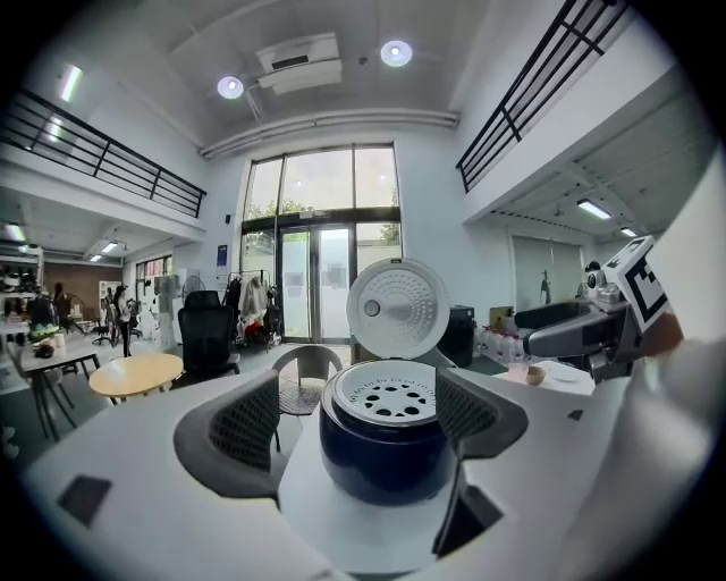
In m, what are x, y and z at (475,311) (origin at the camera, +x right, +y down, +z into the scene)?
(2.455, 0.526, 3.385)

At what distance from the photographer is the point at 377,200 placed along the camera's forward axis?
3865 mm

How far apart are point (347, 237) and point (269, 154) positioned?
3.637m

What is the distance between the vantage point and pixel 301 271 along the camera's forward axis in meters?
3.911

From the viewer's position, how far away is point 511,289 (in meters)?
3.340

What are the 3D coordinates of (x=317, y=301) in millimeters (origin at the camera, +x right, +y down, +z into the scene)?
(-1062, 316, 3876)

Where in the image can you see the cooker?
(391,460)

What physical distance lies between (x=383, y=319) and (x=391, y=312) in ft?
0.098

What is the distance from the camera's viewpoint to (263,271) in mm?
3602

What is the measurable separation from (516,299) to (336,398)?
484.7 cm

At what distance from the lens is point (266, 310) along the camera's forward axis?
11.478ft

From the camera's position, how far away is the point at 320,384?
4.679 feet

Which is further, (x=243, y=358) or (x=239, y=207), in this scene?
(x=239, y=207)

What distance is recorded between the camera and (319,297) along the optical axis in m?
3.872

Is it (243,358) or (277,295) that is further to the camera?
(277,295)

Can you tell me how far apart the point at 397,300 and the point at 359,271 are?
3.396 meters

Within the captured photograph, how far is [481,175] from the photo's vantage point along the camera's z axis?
9.121ft
